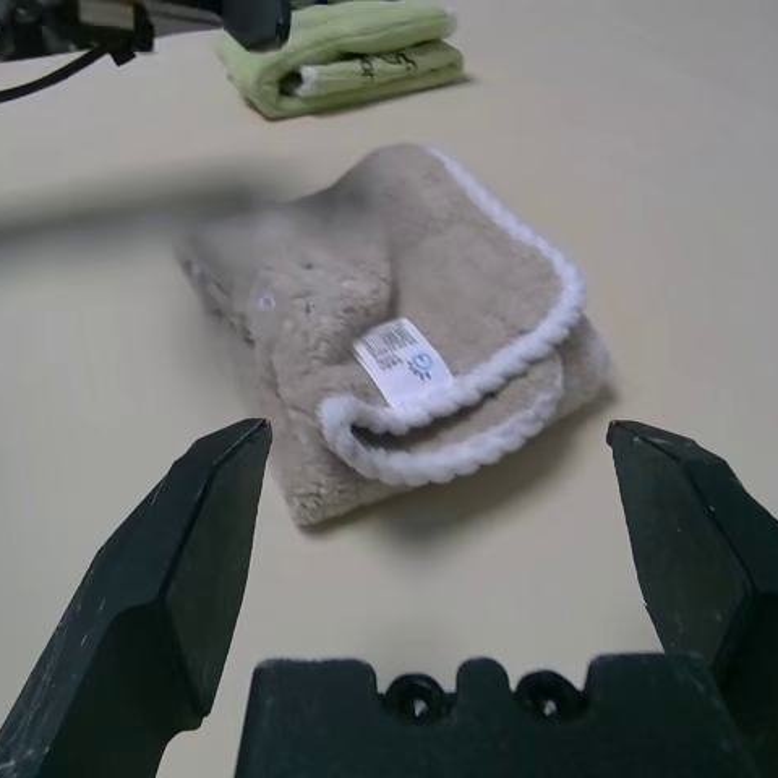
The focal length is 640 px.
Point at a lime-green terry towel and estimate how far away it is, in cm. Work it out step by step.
Pixel: (370, 49)
Edge pixels: (229, 74), (448, 35)
Size in pixels = √((448 - 229)² + (74 - 35)²) = 222 px
Physical size ≈ 17.0 cm
Depth = focal length · physical size / size in pixels = 640 · 17.0 / 222 = 49.0 cm
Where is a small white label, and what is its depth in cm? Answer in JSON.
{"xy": [399, 357], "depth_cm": 22.3}
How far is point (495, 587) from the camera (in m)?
0.20
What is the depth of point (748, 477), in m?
0.22
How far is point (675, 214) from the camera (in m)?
0.36
